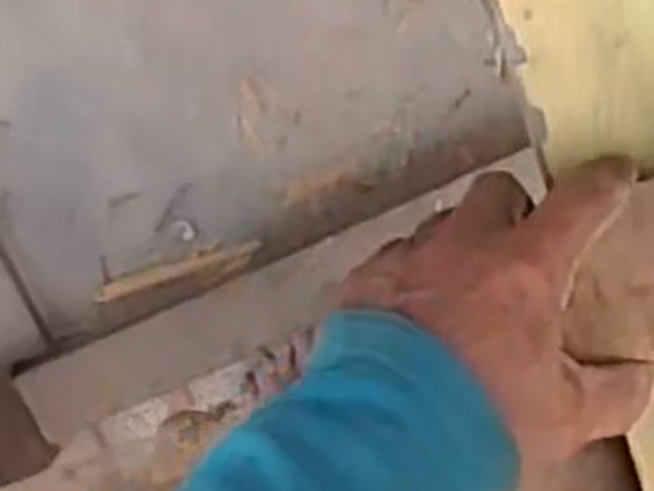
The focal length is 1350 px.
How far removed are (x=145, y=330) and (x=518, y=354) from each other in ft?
2.774

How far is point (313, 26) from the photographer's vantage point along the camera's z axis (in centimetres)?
126.1

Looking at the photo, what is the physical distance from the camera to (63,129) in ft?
4.149

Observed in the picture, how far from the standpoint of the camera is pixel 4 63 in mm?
1253

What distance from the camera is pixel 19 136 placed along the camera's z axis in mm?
1258

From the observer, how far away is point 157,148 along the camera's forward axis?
4.154 feet

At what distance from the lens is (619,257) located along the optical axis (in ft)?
1.622

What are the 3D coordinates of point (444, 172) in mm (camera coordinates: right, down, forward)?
(107, -66, 1242)

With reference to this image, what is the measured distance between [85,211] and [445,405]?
892 mm

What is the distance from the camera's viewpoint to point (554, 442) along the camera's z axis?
451mm

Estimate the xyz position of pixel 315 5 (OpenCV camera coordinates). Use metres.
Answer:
(-0.011, -0.220, 1.260)

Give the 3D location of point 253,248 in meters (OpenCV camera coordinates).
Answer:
(-0.068, 0.004, 1.260)

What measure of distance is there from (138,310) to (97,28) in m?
0.263

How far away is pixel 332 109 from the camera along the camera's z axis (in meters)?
1.264

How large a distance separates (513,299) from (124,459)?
0.189 metres

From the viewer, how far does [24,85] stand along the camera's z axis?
1257 mm
